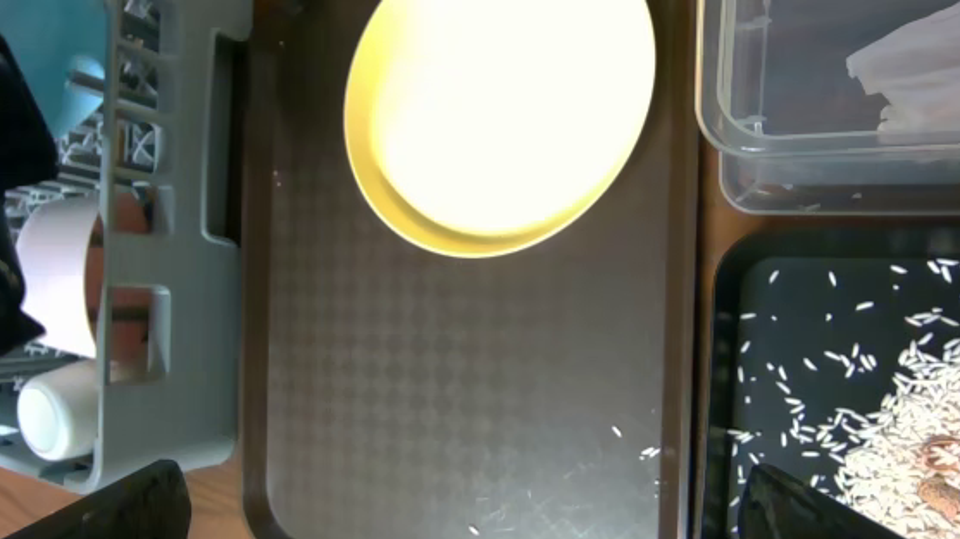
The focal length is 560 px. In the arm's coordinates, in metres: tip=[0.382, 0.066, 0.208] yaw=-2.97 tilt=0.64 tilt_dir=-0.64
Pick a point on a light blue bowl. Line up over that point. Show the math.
Light blue bowl: at (54, 28)
Spot straight below the gripper: (648, 383)
Gap right in the image ≈ -0.309 m
Gap up in the image ≈ 0.198 m
Image right, in the arm's axes = (cos(yaw), sin(yaw)) = (cos(-2.97), sin(-2.97)) = (-0.985, -0.171)
Image up, in the arm's axes = (-sin(yaw), cos(yaw)) = (0.171, -0.985)
Move = gap right × image right + gap up × image up = -0.309 × (-0.985, -0.171) + 0.198 × (0.171, -0.985) = (0.338, -0.142) m
New position = tip + move = (0.382, 0.066) + (0.338, -0.142) = (0.720, -0.076) m
Distance to move = √(0.338² + (-0.142)²) = 0.367 m
Lined up before moving (within 0.02 m)? 0.367 ≥ 0.02, so no
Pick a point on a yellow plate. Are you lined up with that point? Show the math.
Yellow plate: at (502, 85)
Spot straight below the gripper: (648, 383)
Gap right in the image ≈ -0.080 m
Gap up in the image ≈ 0.167 m
Image right, in the arm's axes = (cos(yaw), sin(yaw)) = (cos(-2.97), sin(-2.97)) = (-0.985, -0.171)
Image up, in the arm's axes = (-sin(yaw), cos(yaw)) = (0.171, -0.985)
Move = gap right × image right + gap up × image up = -0.080 × (-0.985, -0.171) + 0.167 × (0.171, -0.985) = (0.107, -0.151) m
New position = tip + move = (0.382, 0.066) + (0.107, -0.151) = (0.489, -0.085) m
Distance to move = √(0.107² + (-0.151)²) = 0.185 m
Lined up (within 0.02 m)? 0.185 ≥ 0.02, so no
